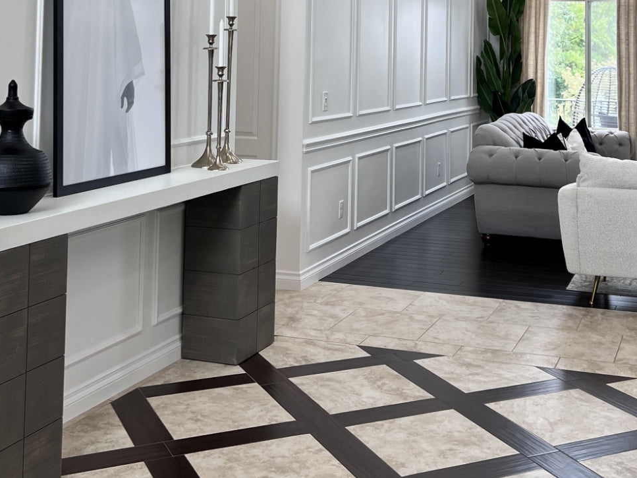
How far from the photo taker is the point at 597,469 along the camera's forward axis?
277 centimetres

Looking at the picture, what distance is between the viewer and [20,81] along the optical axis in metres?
2.63

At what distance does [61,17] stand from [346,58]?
10.5ft

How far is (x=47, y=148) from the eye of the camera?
2794mm

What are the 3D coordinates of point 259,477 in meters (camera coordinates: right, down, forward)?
(-0.19, 0.77, 2.69)

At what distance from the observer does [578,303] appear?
194 inches

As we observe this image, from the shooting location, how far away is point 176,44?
359 cm

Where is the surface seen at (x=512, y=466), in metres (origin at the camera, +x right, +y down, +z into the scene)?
(0.65, 0.76, 2.80)

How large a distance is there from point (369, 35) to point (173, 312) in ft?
10.3

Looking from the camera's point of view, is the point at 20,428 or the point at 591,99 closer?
the point at 20,428

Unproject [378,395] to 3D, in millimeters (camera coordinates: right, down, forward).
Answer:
(248, 647, 3467)

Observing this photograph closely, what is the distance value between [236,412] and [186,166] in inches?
45.5

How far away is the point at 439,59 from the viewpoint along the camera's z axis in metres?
7.92

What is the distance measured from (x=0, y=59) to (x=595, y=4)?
8.74 meters

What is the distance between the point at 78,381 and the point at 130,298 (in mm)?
445

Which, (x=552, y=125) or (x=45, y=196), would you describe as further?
(x=552, y=125)

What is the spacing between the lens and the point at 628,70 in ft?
31.3

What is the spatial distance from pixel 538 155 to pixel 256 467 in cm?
397

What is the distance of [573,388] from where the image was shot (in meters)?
3.55

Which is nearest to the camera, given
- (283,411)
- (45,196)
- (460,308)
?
(45,196)

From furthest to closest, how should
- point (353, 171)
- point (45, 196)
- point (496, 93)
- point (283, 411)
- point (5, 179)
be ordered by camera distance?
1. point (496, 93)
2. point (353, 171)
3. point (283, 411)
4. point (45, 196)
5. point (5, 179)

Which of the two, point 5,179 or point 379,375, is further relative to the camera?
point 379,375

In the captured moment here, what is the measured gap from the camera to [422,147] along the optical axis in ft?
24.8
